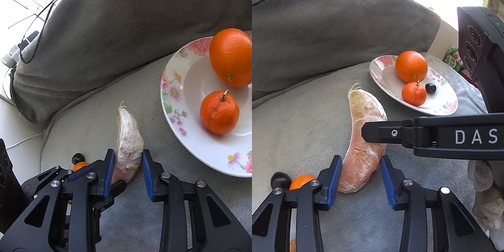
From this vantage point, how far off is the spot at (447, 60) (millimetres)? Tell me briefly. Depth: 668 mm.
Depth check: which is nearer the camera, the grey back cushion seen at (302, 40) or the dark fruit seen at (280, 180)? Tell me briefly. The dark fruit, by the look of it.
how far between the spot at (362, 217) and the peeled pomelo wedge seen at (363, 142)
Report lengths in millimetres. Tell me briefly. roughly 77 mm
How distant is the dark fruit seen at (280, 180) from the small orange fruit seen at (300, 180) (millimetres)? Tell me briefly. 28 mm or so.
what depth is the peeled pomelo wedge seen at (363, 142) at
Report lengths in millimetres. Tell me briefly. Looks like 115 mm.
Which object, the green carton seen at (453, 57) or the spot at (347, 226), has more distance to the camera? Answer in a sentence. The green carton seen at (453, 57) sits farther back.
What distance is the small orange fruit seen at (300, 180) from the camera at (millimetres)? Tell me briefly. Approximately 87 mm.
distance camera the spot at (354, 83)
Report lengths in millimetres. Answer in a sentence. The spot at (354, 83) sits about 212 mm away.
